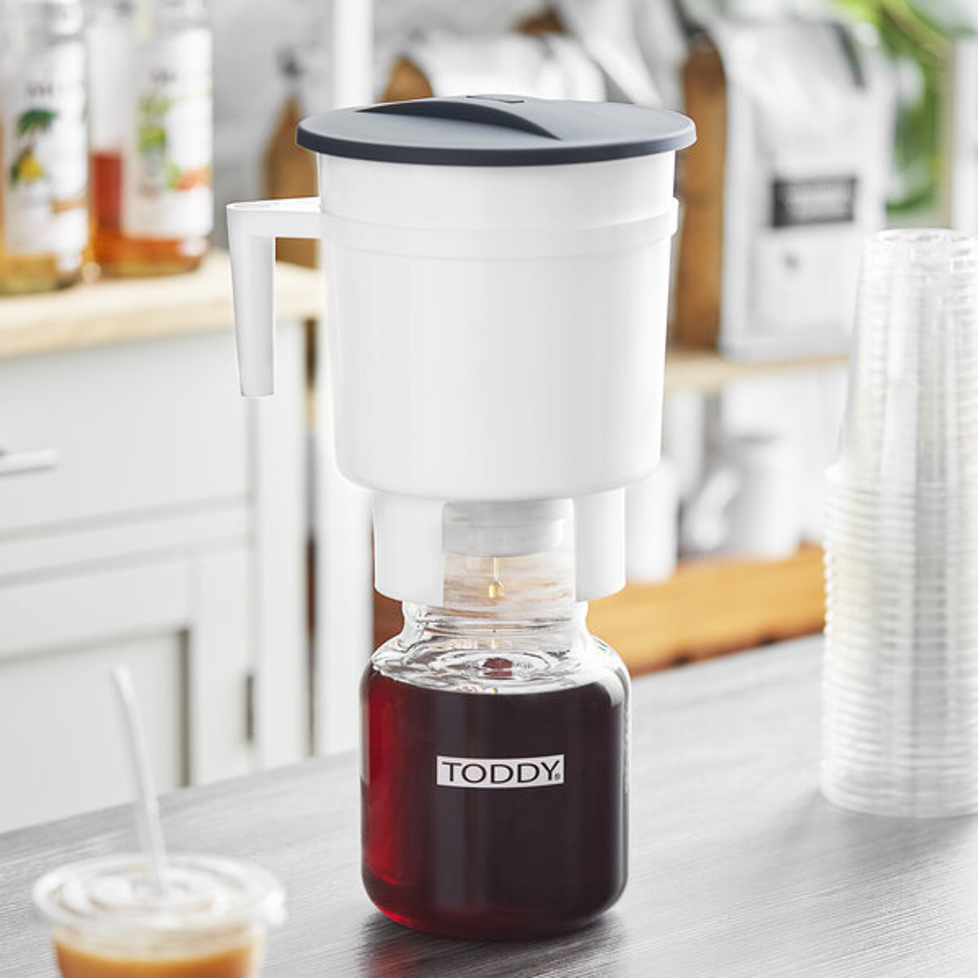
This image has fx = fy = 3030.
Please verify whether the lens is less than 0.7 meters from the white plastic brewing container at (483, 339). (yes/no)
no
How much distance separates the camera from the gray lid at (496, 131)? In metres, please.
1.33 meters
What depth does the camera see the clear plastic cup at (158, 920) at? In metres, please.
1.19 meters
